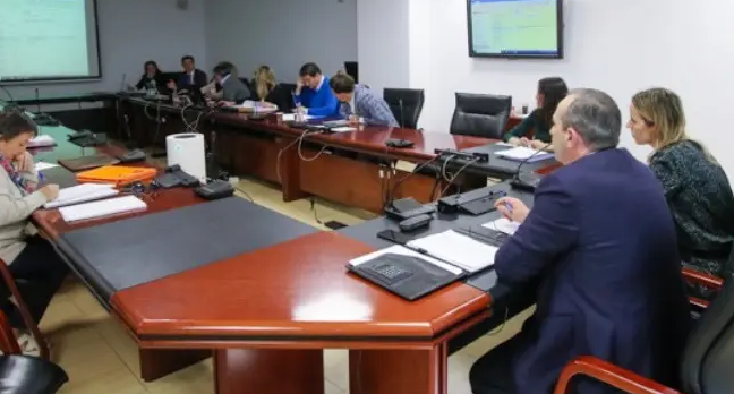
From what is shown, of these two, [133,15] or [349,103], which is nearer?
[349,103]

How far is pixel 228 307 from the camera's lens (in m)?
1.41

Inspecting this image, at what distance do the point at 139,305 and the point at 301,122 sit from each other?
3632 mm

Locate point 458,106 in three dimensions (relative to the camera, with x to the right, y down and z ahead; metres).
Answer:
(0.70, -0.69, 4.66)

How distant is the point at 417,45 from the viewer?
6.88m

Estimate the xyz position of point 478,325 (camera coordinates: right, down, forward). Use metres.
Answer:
(0.32, 0.37, 1.73)

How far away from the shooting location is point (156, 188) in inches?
103

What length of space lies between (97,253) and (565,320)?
1330 mm

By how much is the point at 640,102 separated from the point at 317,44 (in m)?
6.84

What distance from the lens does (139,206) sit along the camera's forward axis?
2304 mm

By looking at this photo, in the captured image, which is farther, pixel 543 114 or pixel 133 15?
pixel 133 15

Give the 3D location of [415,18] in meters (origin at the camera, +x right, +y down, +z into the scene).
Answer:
(0.54, -1.98, 6.81)

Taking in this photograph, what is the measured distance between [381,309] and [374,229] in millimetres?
630

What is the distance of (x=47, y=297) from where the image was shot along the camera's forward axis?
2618mm

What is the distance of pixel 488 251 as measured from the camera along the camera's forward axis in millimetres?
1742

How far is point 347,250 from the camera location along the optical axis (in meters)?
1.79

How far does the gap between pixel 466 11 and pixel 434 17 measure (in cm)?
52

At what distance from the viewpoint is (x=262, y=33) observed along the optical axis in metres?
9.64

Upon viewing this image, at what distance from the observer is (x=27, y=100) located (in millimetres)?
9058

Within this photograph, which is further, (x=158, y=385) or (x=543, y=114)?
(x=543, y=114)

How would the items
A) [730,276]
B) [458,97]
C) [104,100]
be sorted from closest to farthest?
[730,276] → [458,97] → [104,100]

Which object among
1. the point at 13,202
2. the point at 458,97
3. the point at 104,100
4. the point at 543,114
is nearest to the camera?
the point at 13,202

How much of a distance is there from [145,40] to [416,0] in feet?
18.2
